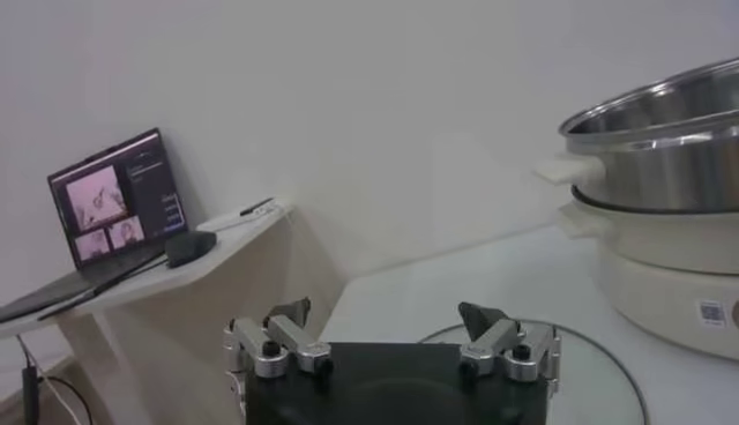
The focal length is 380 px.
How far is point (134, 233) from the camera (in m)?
0.882
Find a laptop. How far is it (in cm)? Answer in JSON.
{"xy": [113, 192], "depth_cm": 88.1}
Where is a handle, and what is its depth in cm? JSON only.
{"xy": [570, 169], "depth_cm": 36.3}
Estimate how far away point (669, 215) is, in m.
0.310
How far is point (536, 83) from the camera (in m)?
0.665
